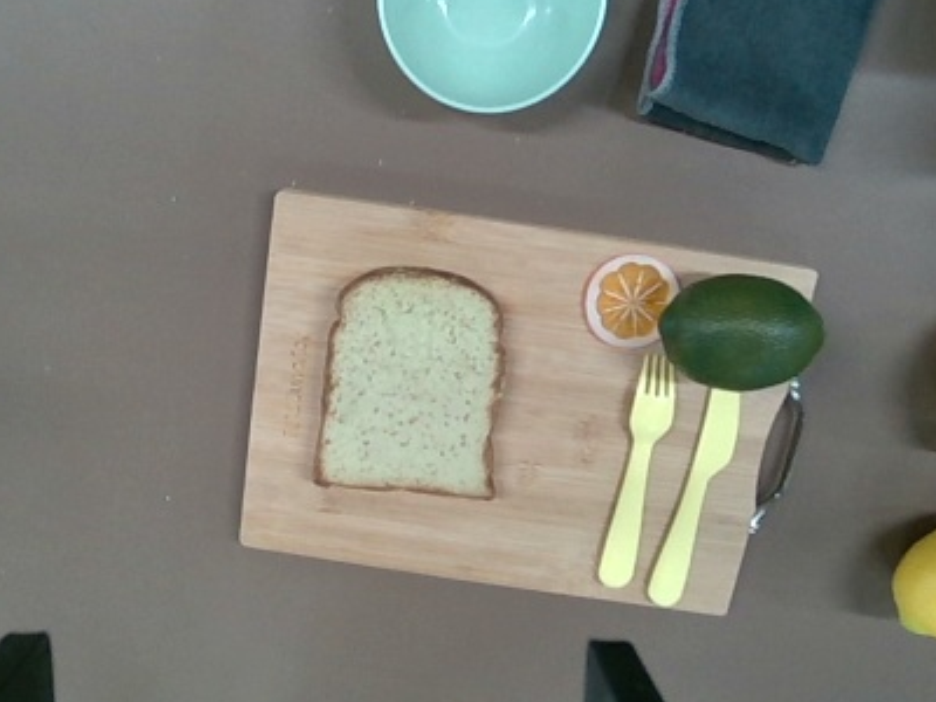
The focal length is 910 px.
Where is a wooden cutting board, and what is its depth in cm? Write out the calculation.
Position in the image: (534, 537)
Endpoints: (496, 584), (547, 230)
Size in pixels = √((547 − 496)² + (584 − 230)²) = 358 px
Physical size ≈ 23.7 cm
Distance = focal length × physical size / size in pixels = 910 × 23.7 / 358 = 60.2 cm
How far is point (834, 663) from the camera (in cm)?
61.8
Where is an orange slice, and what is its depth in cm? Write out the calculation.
Position in the image: (628, 293)
Endpoints: (609, 342), (645, 255)
Size in pixels = √((645 − 609)² + (342 − 255)²) = 94 px
Physical size ≈ 5.6 cm
Distance = focal length × physical size / size in pixels = 910 × 5.6 / 94 = 54.2 cm
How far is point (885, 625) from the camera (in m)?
0.608
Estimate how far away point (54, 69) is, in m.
0.545
